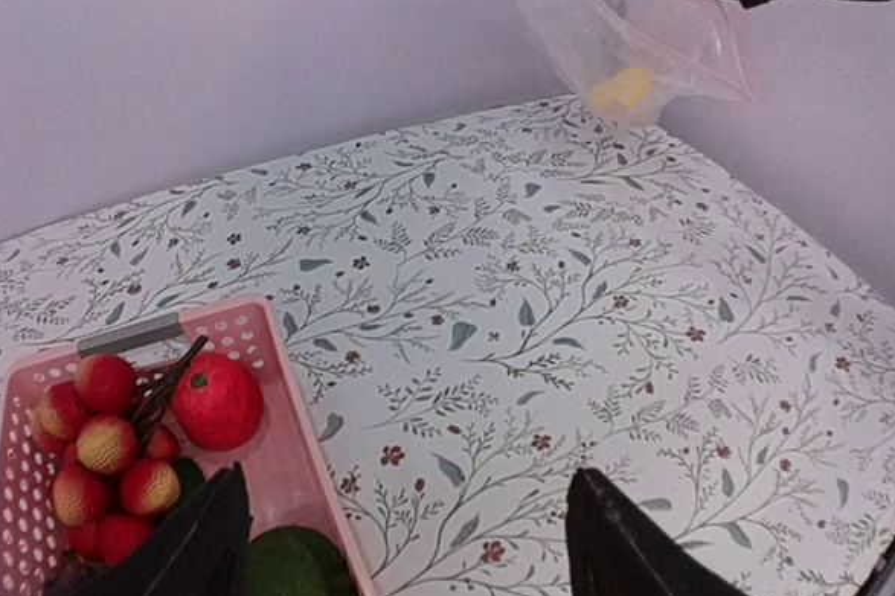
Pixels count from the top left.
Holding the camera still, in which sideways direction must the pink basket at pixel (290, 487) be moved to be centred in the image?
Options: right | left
right

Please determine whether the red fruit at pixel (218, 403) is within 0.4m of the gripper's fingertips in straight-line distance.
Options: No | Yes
Yes

